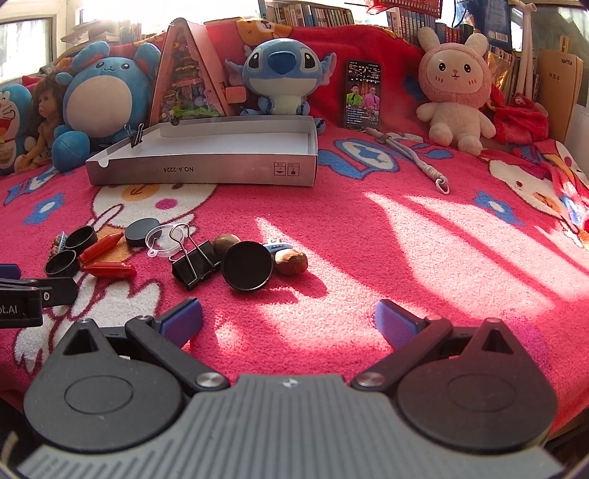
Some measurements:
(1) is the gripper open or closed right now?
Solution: open
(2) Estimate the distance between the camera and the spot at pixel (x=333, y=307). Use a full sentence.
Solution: Looking through the camera, the spot at pixel (x=333, y=307) is about 159 mm away.
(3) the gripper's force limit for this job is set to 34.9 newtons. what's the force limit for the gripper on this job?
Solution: 34.9 newtons
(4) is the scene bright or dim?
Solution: bright
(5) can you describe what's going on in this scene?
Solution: a gripper is reaching over a bright red patterned blanket with a small cluster of objects on it, including a black binder clip and some dark round pieces. behind them are a shallow white box and several plush toys, with books further back. sunlight falls across the right side of the blanket.
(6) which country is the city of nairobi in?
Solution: nairobi is in kenya.
